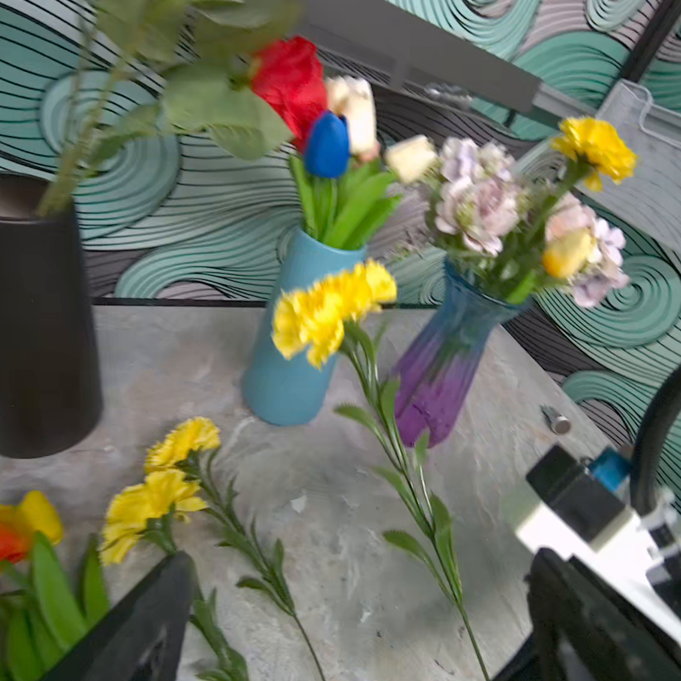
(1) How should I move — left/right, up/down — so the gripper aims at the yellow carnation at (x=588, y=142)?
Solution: right by 7.6 in and up by 2.7 in
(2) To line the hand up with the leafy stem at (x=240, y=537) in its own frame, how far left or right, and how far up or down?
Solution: left by 4.2 in and down by 9.0 in
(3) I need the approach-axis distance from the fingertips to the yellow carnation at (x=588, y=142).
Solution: 12.2 in
